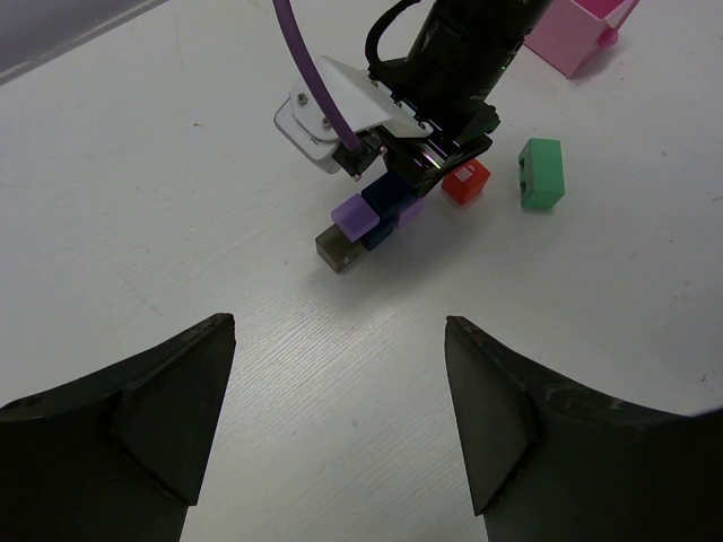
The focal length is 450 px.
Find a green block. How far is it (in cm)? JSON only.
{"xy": [540, 157], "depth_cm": 41.2}
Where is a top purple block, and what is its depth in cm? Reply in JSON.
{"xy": [355, 217], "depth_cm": 37.3}
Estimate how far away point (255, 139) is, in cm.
44.6
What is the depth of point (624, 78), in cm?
48.4
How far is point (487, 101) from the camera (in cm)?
46.8
